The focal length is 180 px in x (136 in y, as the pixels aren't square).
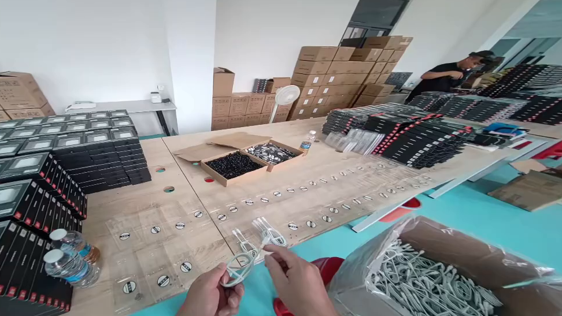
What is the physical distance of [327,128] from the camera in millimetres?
1785

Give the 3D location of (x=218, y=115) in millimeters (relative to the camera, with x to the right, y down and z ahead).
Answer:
(-892, -854, 2664)

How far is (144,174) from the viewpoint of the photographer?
0.745m

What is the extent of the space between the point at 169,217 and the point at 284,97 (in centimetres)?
223.9

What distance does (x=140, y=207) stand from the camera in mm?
634

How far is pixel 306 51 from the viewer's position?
3.043 meters

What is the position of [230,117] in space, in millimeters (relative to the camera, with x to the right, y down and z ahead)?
(-752, -853, 2818)

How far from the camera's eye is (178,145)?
115.5 cm

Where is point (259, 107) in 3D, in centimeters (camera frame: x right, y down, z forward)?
(-35.3, -112.5, 319.9)

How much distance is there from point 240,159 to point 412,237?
0.843 meters

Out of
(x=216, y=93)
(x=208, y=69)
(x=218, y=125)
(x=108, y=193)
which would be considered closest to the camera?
(x=108, y=193)

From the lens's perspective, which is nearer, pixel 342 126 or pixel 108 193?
pixel 108 193

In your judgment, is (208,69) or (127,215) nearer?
(127,215)

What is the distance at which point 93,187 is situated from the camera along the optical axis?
60.2 cm

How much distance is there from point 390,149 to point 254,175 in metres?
0.984

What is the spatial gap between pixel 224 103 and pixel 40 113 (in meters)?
2.206

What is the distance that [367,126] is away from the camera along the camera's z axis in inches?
63.80

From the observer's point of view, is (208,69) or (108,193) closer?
(108,193)

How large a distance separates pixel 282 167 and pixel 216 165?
1.258 ft

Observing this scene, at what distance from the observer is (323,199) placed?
3.233ft

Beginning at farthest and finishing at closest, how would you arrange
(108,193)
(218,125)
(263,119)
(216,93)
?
(263,119), (218,125), (216,93), (108,193)

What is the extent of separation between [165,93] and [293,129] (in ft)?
6.026

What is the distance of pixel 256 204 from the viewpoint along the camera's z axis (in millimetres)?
829
